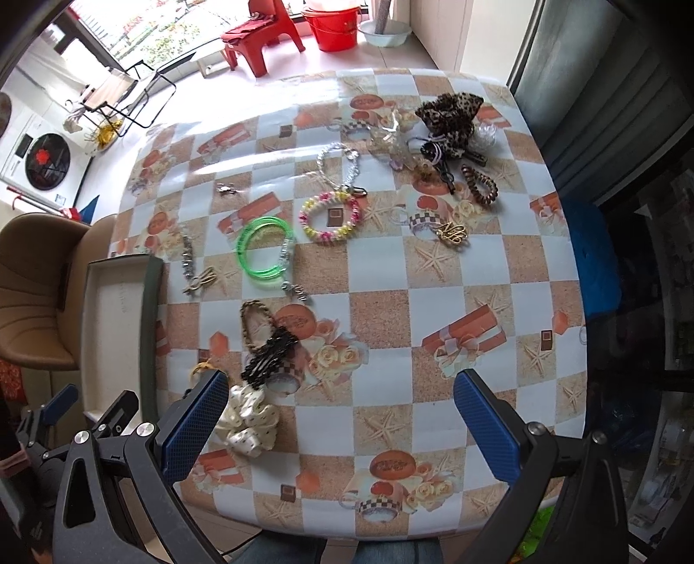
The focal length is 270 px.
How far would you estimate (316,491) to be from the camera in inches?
10.24

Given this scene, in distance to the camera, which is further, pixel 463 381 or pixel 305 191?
pixel 305 191

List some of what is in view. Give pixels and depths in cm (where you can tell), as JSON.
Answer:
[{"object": "white dotted scrunchie", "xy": [250, 423], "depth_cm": 24.2}, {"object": "black clip", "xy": [271, 356], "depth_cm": 28.6}, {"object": "green bangle", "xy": [265, 247]}, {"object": "beaded bracelet", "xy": [331, 217]}, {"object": "leopard scrunchie", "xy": [451, 115], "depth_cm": 27.5}]

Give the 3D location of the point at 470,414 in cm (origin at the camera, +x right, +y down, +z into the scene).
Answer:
(5.4, 4.9, 9.3)

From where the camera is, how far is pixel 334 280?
11.97 inches

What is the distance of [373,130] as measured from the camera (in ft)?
1.024

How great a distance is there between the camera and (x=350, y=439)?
0.272 m

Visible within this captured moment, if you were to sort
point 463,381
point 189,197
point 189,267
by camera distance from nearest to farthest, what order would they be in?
point 463,381 → point 189,267 → point 189,197

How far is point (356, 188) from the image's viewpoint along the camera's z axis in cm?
31.6

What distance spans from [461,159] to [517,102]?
238 mm

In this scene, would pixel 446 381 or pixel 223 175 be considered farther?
pixel 223 175

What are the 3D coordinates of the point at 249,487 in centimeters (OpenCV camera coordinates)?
(-11.9, 24.9, 26.9)

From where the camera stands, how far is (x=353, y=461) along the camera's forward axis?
0.872 ft

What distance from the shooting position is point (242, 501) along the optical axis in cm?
26.3

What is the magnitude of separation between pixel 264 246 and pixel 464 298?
0.249m

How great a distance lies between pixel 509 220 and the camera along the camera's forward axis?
28.8 centimetres

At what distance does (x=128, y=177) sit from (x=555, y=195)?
2.604 feet

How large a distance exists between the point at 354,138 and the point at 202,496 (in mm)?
566
